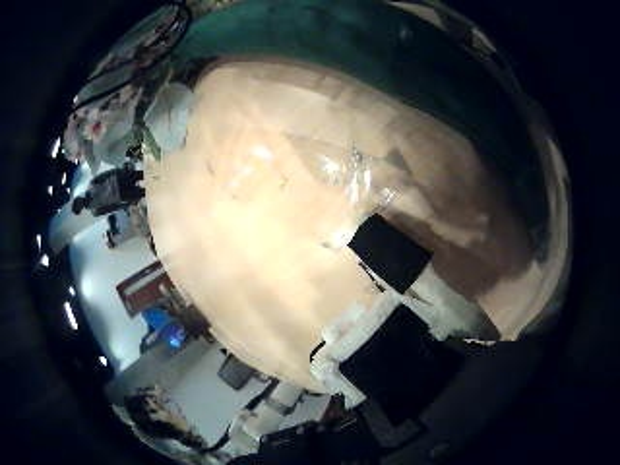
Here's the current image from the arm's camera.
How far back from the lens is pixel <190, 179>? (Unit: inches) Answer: 4.6 inches, roughly.
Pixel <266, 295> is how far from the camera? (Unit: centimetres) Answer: That's 12.2 centimetres.
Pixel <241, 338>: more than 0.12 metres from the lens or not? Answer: yep
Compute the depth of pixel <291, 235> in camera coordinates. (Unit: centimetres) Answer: About 8.3 centimetres from the camera.
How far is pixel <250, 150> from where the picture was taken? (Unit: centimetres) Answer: The depth is 7.4 centimetres.
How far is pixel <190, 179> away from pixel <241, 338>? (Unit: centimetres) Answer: It's about 31.8 centimetres.
